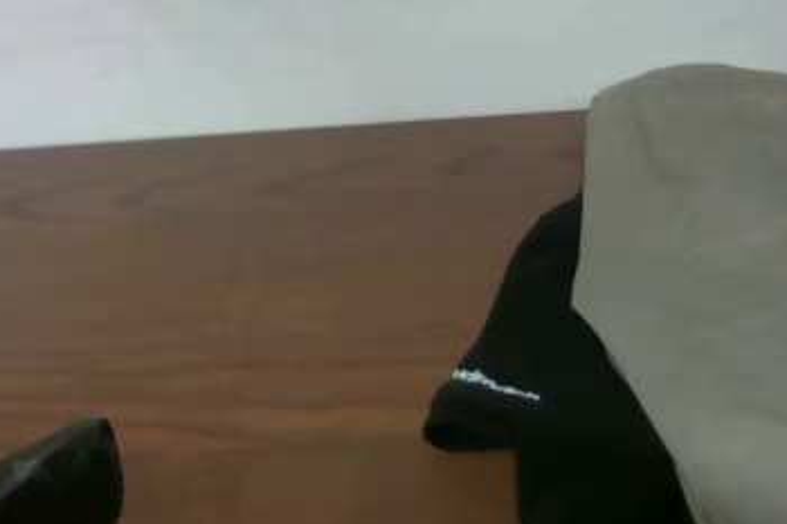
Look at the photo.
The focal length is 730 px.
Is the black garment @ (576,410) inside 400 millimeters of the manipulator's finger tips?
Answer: yep
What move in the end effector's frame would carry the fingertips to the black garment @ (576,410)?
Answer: right by 39 millimeters, down by 126 millimeters and forward by 169 millimeters
